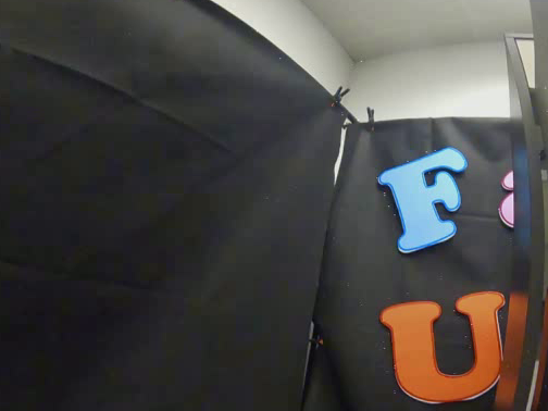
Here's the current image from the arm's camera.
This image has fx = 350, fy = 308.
**Question:** Along the viewing direction, how far away is the spot at (x=357, y=366)? In centimetres, please.
**Answer:** 71.0

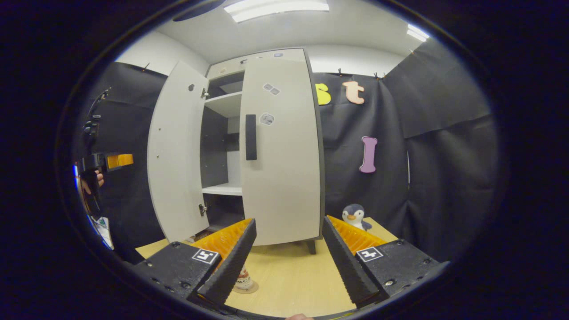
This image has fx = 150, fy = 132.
**Question:** Along the viewing direction, how far away is the toy penguin at (x=354, y=215)? In centimetres, please.
**Answer:** 55.5

